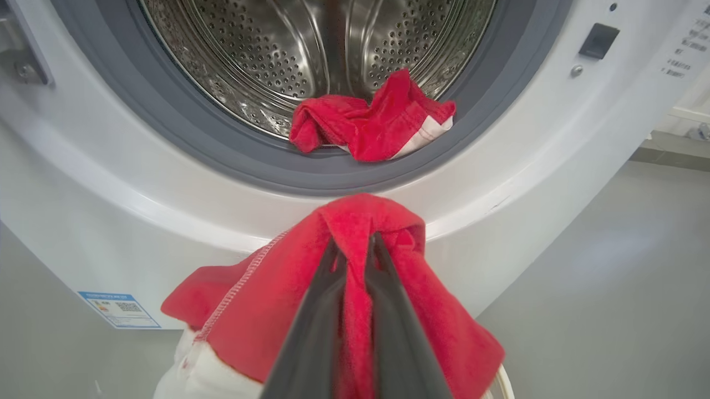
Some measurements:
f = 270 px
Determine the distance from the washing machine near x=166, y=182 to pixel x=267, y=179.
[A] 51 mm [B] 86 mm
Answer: [B]
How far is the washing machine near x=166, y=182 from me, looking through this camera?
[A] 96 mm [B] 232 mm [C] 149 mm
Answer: [B]
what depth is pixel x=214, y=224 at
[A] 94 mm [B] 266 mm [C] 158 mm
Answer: [B]
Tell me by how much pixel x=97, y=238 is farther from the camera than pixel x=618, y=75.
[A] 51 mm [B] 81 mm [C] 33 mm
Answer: [A]
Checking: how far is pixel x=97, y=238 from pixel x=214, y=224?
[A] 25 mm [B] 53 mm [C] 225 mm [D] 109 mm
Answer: [D]
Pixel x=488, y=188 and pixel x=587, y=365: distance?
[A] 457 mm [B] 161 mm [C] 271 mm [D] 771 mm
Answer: [A]
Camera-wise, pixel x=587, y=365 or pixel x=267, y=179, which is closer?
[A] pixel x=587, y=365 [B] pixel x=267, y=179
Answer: [B]
